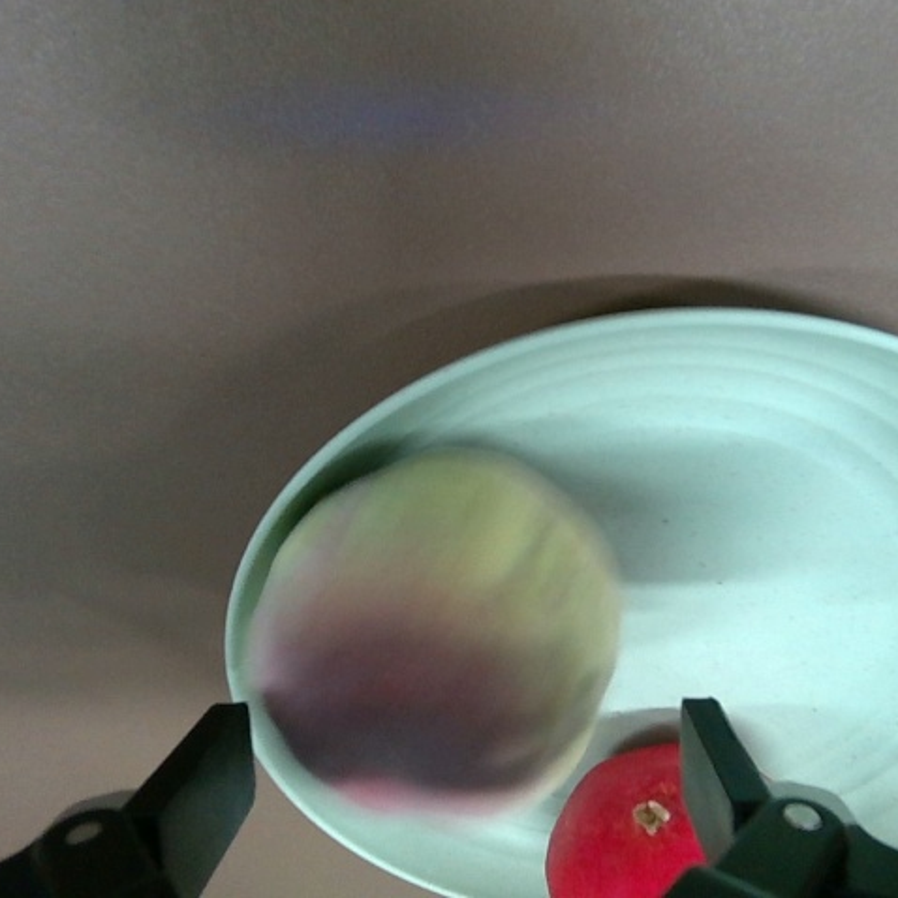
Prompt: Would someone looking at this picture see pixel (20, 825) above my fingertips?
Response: no

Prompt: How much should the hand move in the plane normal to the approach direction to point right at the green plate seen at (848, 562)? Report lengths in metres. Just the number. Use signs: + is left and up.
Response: -0.097, 0.028

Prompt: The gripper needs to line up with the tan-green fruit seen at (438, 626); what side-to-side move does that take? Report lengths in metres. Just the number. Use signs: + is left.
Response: 0.004

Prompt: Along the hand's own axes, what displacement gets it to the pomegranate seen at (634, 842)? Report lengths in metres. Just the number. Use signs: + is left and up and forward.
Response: -0.042, -0.047, 0.022

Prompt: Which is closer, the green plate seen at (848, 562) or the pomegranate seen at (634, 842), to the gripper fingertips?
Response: pomegranate

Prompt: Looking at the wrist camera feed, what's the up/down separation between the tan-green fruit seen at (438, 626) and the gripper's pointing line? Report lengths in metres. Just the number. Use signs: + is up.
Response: 0.031

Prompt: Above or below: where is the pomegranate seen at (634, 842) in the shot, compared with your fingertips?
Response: below

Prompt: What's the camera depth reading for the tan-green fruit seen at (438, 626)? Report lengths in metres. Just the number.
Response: 0.133

